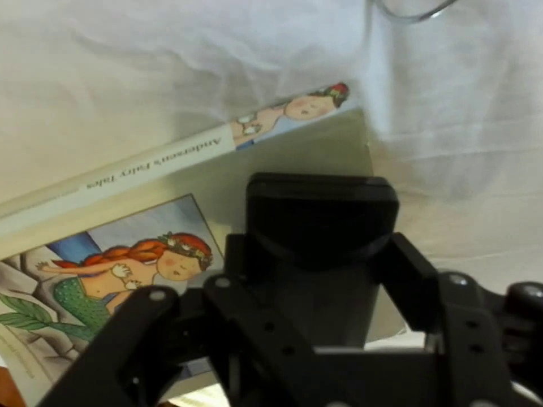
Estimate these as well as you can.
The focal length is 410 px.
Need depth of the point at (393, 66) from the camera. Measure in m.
0.175 m

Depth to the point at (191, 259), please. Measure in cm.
18.1 cm

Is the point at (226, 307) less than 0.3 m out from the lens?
yes

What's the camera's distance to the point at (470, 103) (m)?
0.185 m

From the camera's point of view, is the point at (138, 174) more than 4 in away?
yes

